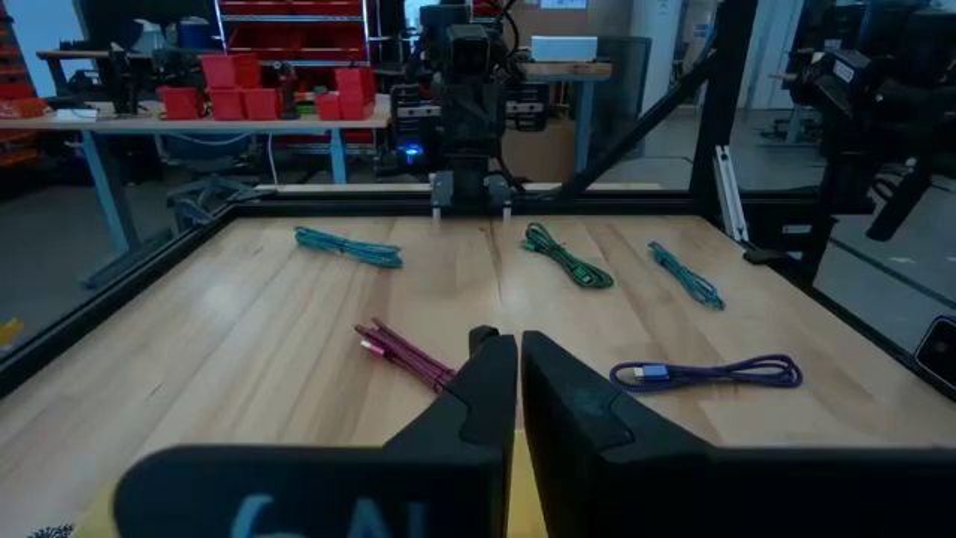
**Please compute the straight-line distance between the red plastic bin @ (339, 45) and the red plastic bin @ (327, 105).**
About 2362 mm.

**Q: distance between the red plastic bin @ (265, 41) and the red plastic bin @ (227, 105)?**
About 2443 mm.

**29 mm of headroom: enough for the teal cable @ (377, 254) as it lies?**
Yep.

